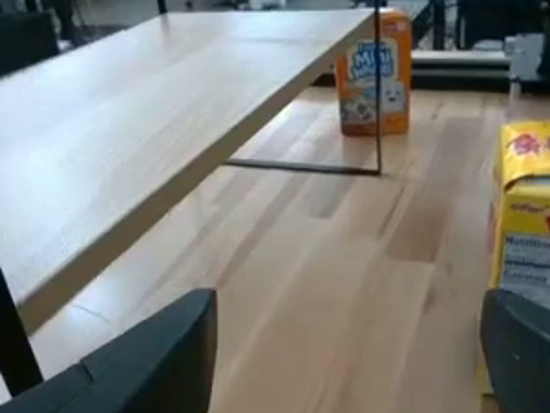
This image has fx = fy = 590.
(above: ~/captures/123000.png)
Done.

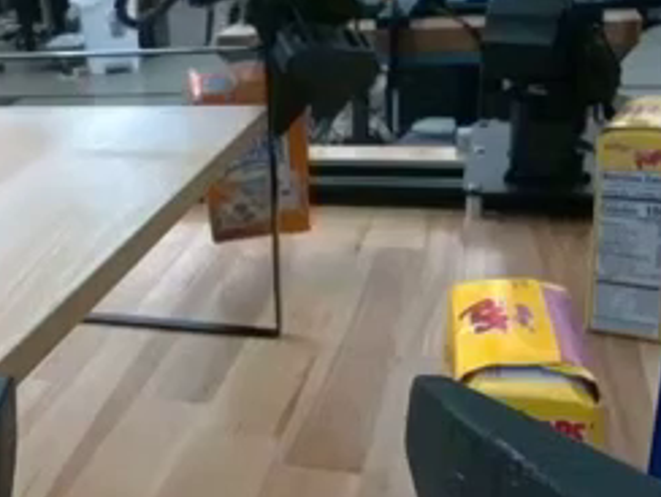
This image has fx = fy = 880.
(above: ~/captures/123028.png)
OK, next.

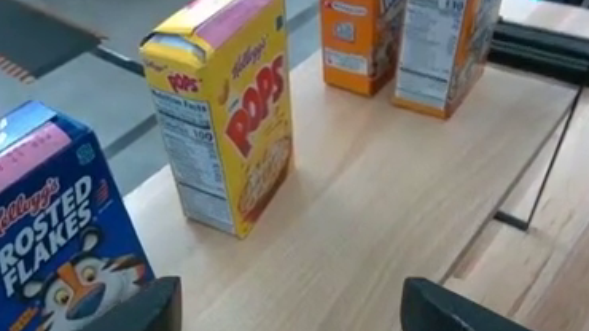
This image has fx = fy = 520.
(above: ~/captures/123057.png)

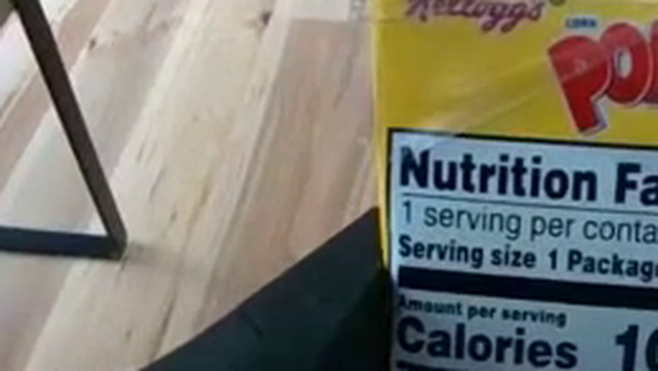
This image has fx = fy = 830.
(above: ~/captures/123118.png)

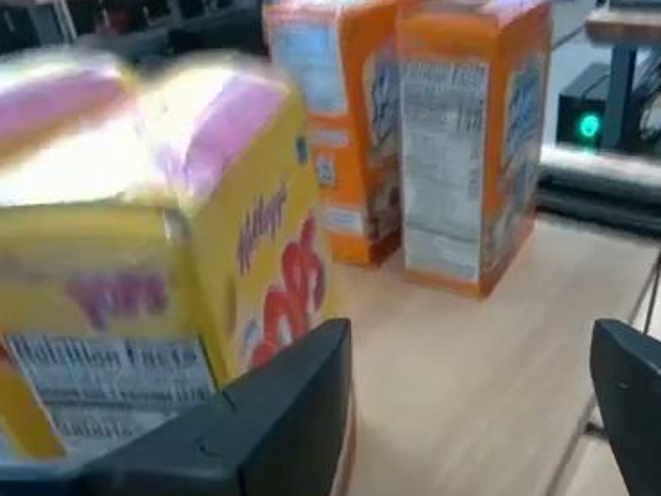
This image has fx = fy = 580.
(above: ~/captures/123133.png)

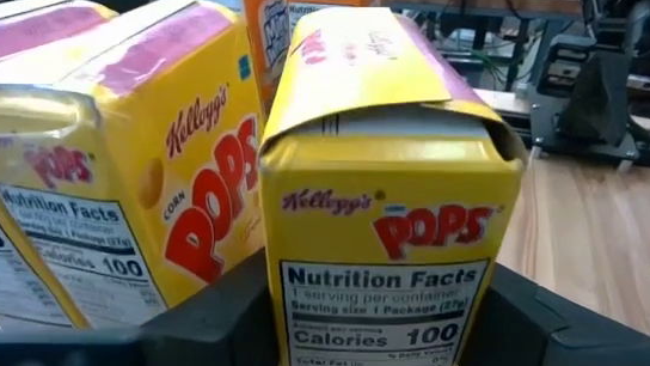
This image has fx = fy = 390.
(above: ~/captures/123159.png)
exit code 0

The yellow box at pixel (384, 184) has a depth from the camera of 60 mm.
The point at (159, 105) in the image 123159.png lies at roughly 92 mm from the camera.
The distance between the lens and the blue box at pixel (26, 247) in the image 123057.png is 184 mm.
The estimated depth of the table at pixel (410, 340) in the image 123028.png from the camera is 555 mm.
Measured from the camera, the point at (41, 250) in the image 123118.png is 368 mm away.
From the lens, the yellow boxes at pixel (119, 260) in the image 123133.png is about 97 mm away.
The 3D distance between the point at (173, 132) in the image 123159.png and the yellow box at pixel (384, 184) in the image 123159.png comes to 62 mm.
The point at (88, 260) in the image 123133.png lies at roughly 98 mm from the camera.
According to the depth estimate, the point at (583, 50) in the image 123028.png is 703 mm from the camera.
